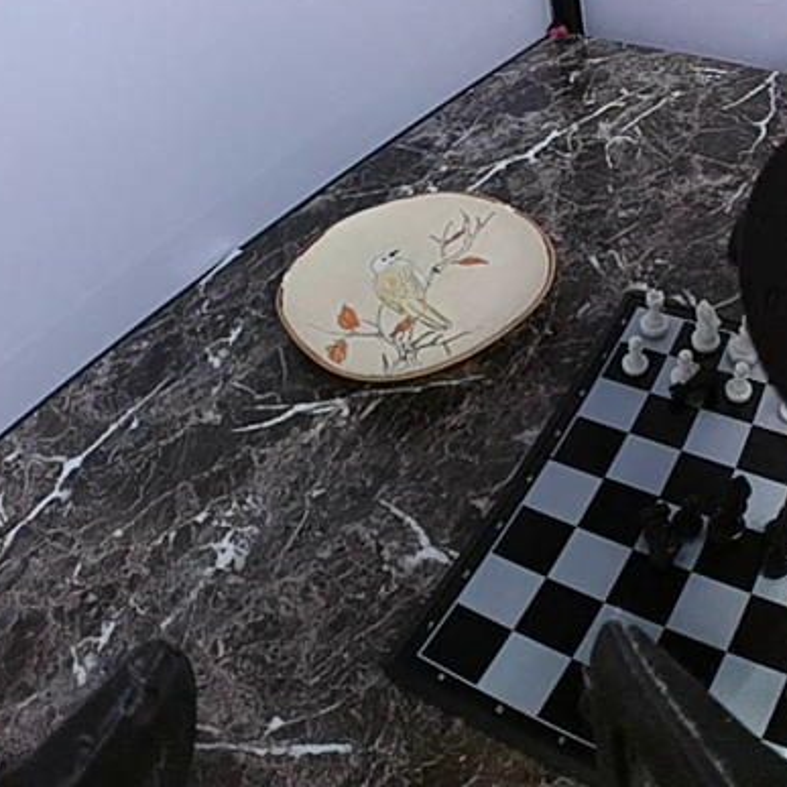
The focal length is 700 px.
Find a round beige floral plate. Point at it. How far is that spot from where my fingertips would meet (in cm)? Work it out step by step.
Where the fingertips would meet: pixel (394, 671), depth ≈ 9.2 cm
Round beige floral plate: pixel (419, 279), depth ≈ 51.3 cm
Forward = object depth − fingertip depth = 51.3 − 9.2 = 42.1 cm
Right of the fingertips ≈ 2.8 cm
Down from the fingertips ≈ -7.0 cm
Distance = √(forward² + right² + down²) = √(42.1² + 2.8² + (-7.0)²) = 42.8 cm
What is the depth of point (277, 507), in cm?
40.3
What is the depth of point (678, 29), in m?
0.80
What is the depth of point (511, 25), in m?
0.82
